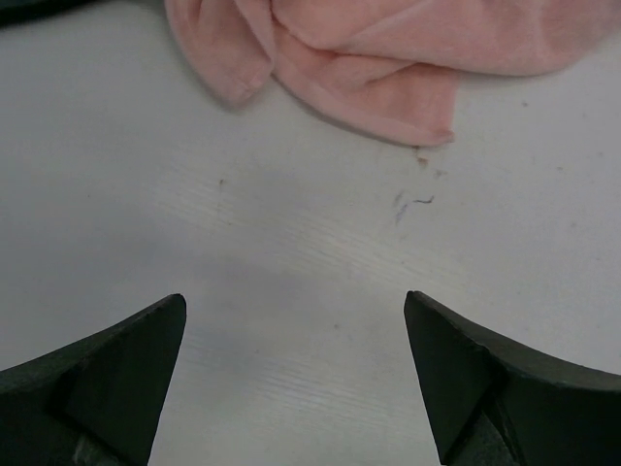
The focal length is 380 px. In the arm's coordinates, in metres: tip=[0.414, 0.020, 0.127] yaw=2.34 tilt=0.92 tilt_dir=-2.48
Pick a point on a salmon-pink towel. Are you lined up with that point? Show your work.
Salmon-pink towel: at (375, 63)
Spot straight below the gripper: (278, 283)
Gap right in the image ≈ 0.061 m
Gap up in the image ≈ 0.145 m
Image right, in the arm's axes = (cos(yaw), sin(yaw)) = (cos(2.34), sin(2.34)) = (-0.696, 0.718)
Image up, in the arm's axes = (-sin(yaw), cos(yaw)) = (-0.718, -0.696)
Move = gap right × image right + gap up × image up = 0.061 × (-0.696, 0.718) + 0.145 × (-0.718, -0.696) = (-0.147, -0.057) m
Target = tip + move = (0.414, 0.020) + (-0.147, -0.057) = (0.267, -0.037) m
Distance to move = √((-0.147)² + (-0.057)²) = 0.158 m
Lined up (within 0.02 m)? 0.158 ≥ 0.02, so no
